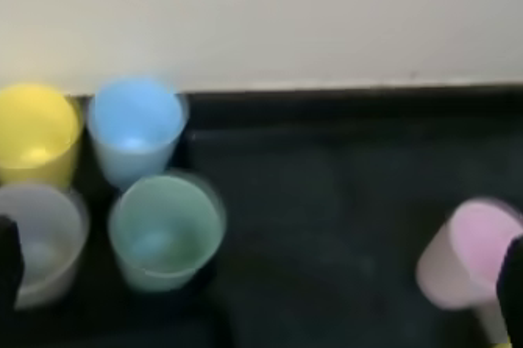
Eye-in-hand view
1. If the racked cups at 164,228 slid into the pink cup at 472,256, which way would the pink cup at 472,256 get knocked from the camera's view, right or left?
Right.
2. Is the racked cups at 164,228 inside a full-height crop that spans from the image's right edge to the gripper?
No.
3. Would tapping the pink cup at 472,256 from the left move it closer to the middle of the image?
No.
